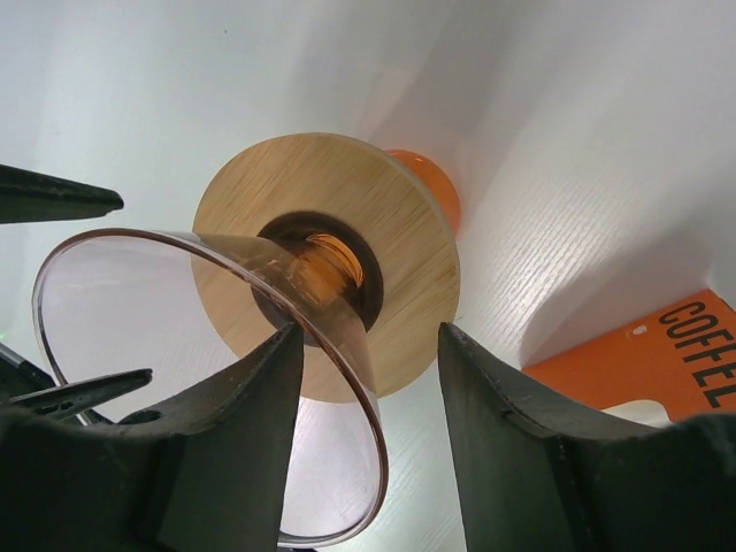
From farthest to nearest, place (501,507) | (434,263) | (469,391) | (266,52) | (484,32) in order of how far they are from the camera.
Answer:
(266,52) → (484,32) → (434,263) → (469,391) → (501,507)

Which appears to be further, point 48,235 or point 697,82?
point 48,235

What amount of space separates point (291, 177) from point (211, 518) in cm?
13.2

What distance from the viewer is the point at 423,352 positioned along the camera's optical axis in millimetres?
185

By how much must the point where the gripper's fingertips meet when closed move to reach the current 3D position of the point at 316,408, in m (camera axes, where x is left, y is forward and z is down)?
(0.024, 0.052, 0.041)

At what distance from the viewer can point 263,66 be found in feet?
0.995

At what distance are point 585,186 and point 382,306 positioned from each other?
0.169 meters

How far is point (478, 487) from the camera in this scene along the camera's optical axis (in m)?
0.089

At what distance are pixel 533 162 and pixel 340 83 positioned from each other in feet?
0.437

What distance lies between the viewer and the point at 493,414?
0.255 feet

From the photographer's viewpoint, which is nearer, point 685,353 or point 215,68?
point 685,353

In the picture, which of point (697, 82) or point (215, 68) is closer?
point (697, 82)

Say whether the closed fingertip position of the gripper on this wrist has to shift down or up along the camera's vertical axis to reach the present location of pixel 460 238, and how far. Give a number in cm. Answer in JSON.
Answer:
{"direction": "up", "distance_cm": 4.4}

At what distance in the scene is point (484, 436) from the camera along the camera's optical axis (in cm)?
8.4

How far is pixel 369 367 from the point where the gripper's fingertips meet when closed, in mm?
27

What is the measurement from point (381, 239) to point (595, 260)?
0.179m

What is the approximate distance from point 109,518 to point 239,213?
0.153 m

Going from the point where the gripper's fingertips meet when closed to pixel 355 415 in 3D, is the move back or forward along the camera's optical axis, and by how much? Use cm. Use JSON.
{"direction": "forward", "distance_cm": 4.0}

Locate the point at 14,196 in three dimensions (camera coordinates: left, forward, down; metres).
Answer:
(0.094, 0.116, -0.022)

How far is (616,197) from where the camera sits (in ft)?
0.886

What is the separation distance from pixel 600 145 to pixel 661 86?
4.1cm

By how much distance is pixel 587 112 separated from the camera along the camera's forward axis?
0.850ft

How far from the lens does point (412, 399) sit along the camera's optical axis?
1.195 feet

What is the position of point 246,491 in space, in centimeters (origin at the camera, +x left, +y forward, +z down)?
(2.3, 8.1, 3.8)

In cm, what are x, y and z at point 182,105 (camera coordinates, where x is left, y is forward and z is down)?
(14.1, 33.1, -12.9)

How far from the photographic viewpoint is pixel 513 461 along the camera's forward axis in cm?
6.7

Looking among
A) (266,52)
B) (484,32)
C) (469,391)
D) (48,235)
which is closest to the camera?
(469,391)
